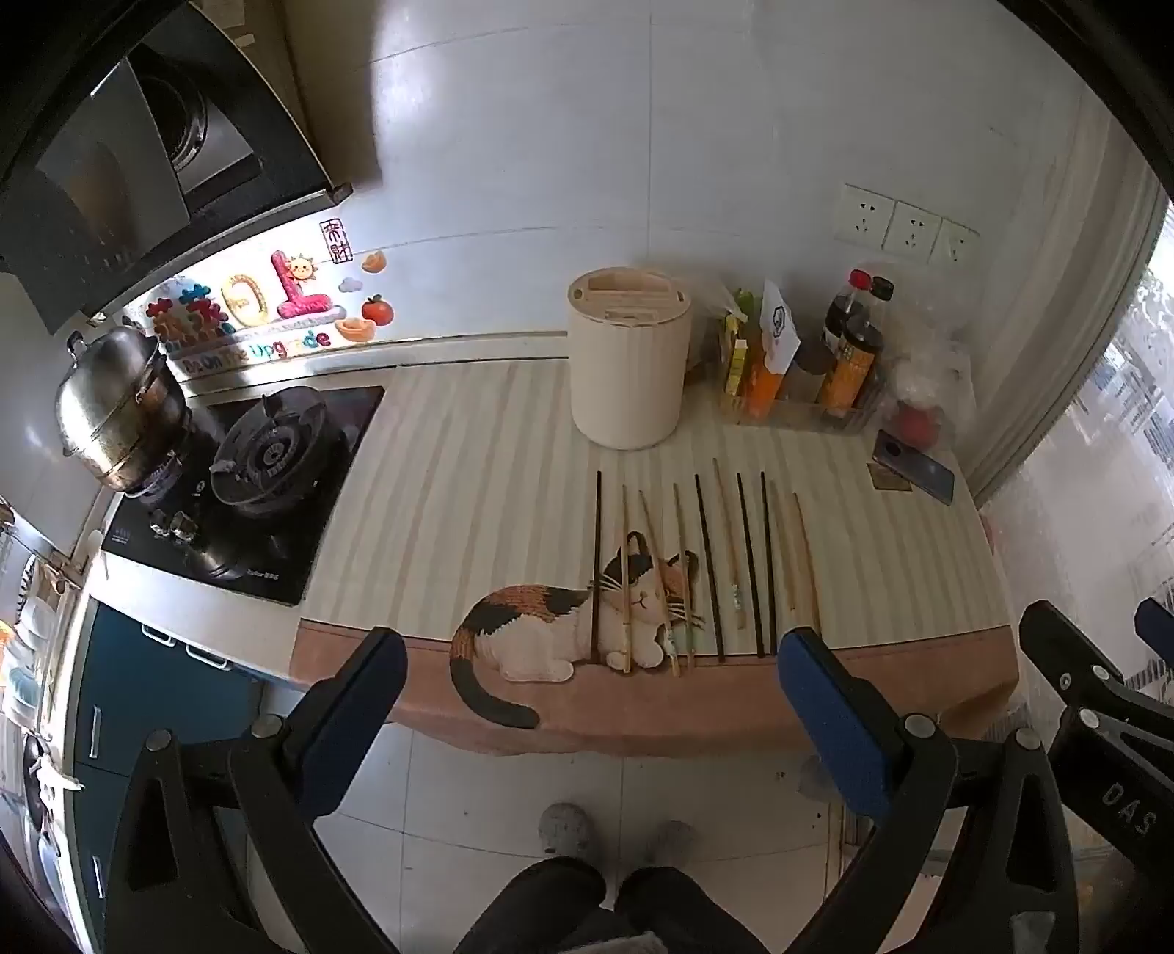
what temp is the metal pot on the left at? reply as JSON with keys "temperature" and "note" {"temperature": null, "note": "can't tell from a photo"}
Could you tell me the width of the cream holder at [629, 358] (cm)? About 13.3 cm.
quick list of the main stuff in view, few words chopsticks, cream canister, bottles, phone, gas stove, metal pot, range hood, wall sockets
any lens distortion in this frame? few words yes, strong wide-angle fisheye curvature
